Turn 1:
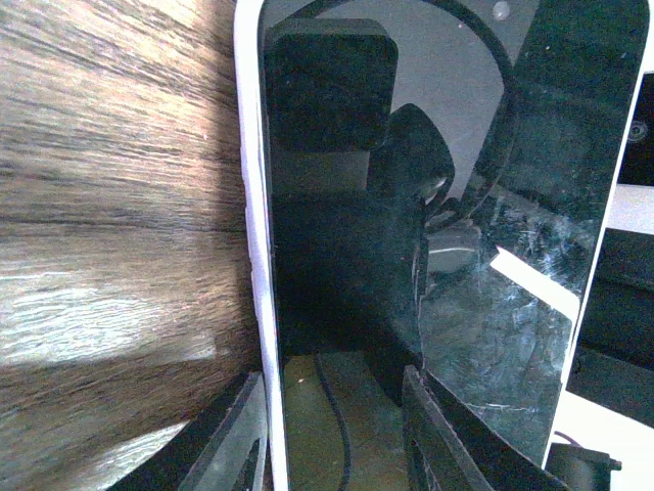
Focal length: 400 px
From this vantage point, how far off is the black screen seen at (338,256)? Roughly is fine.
approximately 92mm
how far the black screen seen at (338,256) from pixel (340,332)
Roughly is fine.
approximately 20mm
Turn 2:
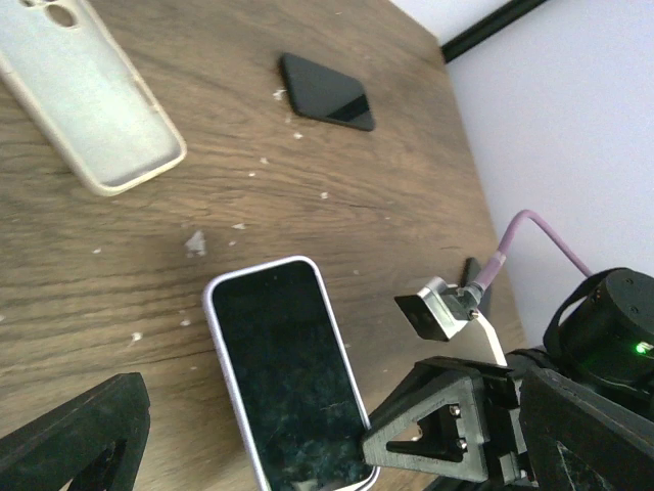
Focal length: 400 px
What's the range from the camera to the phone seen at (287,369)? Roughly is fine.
approximately 237mm
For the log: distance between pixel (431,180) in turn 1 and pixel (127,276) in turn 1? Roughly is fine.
approximately 67mm
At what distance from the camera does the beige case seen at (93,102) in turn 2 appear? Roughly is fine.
approximately 261mm
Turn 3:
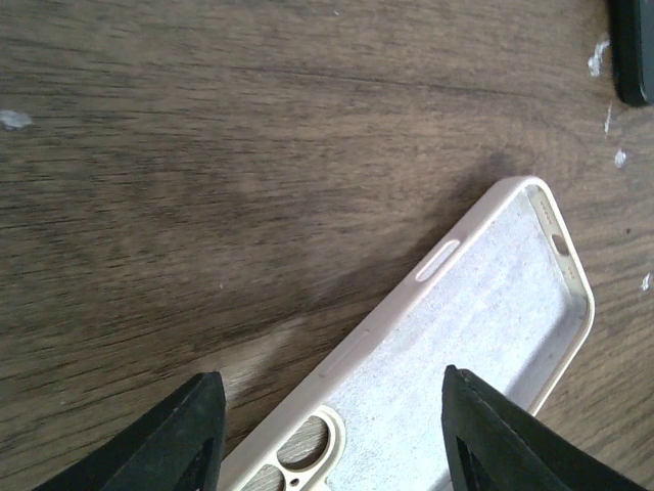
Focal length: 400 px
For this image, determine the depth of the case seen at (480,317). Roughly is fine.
approximately 145mm
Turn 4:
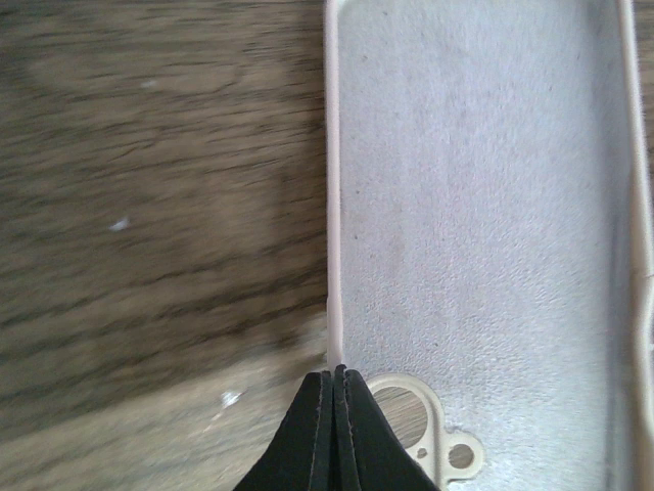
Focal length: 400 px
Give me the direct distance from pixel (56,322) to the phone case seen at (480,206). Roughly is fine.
approximately 126mm
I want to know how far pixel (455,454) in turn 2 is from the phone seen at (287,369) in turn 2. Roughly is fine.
approximately 121mm
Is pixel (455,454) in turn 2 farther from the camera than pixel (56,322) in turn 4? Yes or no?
yes
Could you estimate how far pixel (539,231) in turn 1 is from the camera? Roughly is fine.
approximately 106mm
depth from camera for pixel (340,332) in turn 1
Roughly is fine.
approximately 98mm
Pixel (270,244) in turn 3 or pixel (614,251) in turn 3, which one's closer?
pixel (270,244) in turn 3
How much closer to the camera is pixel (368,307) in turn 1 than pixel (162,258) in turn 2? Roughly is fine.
171mm
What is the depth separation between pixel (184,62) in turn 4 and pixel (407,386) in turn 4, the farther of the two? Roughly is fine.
approximately 26mm
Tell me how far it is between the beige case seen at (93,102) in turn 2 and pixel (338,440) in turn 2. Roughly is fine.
approximately 267mm
